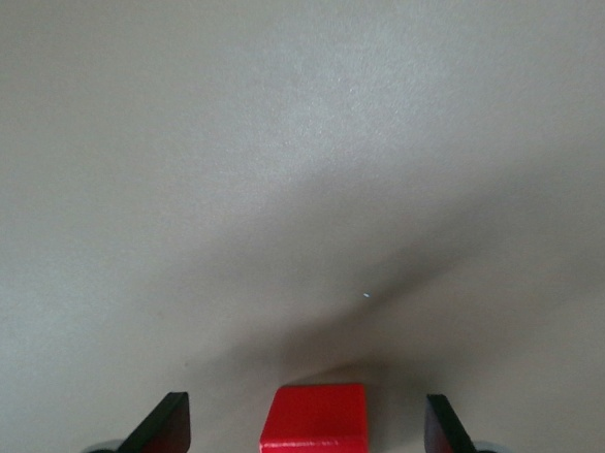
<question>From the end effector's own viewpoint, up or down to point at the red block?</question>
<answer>down</answer>
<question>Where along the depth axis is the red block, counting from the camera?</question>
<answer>about 0.167 metres</answer>
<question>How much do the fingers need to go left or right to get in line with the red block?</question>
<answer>right: 0.002 metres</answer>
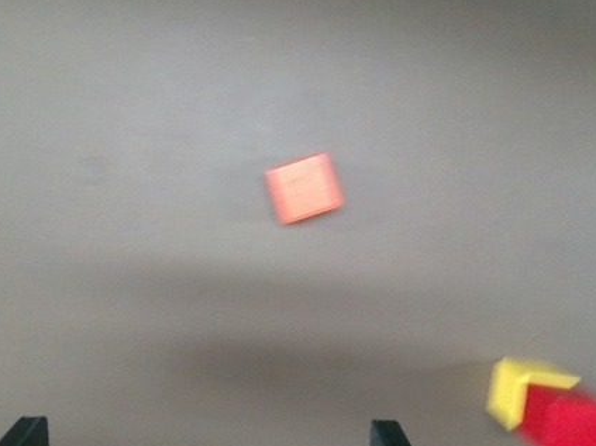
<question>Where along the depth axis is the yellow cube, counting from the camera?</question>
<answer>about 0.497 metres</answer>
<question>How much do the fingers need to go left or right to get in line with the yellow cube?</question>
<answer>right: 0.257 metres</answer>
